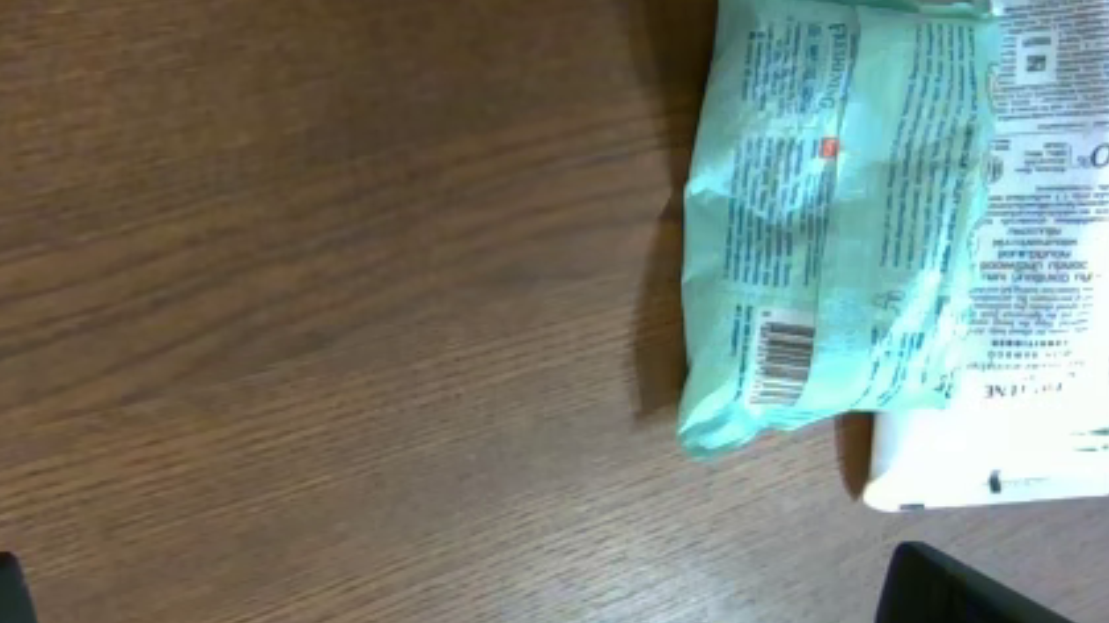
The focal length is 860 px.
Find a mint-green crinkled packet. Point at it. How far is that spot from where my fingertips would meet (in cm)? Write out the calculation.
Where the fingertips would meet: pixel (453, 597), depth: about 9.5 cm
Mint-green crinkled packet: pixel (838, 178), depth: about 21.3 cm
Forward = object depth - fingertip depth = 21.3 - 9.5 = 11.8 cm
Right of the fingertips: about 9.5 cm
Down from the fingertips: about -6.3 cm
Straight-line distance = sqrt(forward^2 + right^2 + down^2) = sqrt(11.8^2 + 9.5^2 + (-6.3)^2) = 16.4 cm
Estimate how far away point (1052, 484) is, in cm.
25.4
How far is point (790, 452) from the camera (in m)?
0.252
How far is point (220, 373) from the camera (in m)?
0.186
